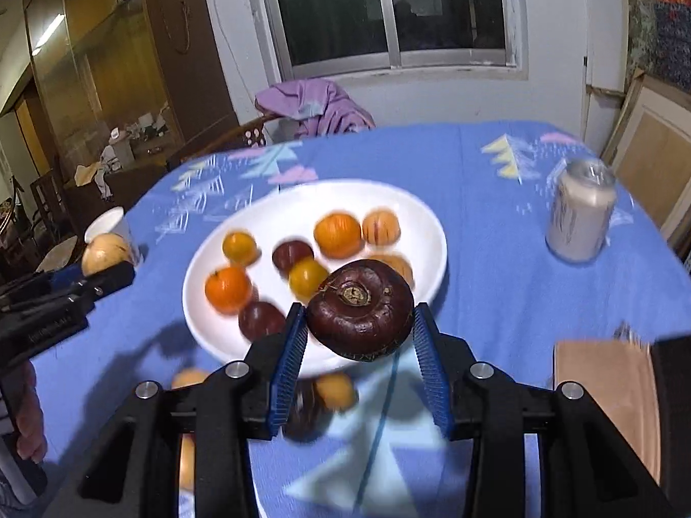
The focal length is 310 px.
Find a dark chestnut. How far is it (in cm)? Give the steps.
Location: (360, 312)
Edge pixels: (333, 351), (394, 270)
Apparent size = √((394 - 333)² + (351 - 270)²) = 101 px
Physical size ≈ 4.1 cm
Depth = focal length × physical size / apparent size = 310 × 4.1 / 101 = 12.6 cm
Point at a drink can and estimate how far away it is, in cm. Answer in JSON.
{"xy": [587, 193], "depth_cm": 22.2}
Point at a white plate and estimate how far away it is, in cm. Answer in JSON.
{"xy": [289, 214], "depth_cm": 38.1}
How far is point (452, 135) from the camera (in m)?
0.52
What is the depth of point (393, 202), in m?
0.35
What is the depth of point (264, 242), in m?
0.36
